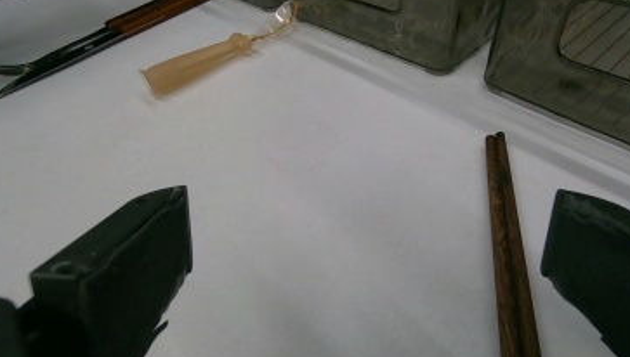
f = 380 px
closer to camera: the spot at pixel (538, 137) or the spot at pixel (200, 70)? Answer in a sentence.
Out of the spot at pixel (538, 137) and the spot at pixel (200, 70), closest to the camera is the spot at pixel (538, 137).
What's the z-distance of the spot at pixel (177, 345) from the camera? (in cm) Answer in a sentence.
The spot at pixel (177, 345) sits 14.3 centimeters from the camera.
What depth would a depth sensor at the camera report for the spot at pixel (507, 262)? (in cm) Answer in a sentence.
Judging by eye, the spot at pixel (507, 262) is 13.9 centimeters from the camera.
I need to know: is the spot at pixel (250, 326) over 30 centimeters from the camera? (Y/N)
N.
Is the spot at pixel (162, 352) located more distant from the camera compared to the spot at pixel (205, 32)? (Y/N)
N.
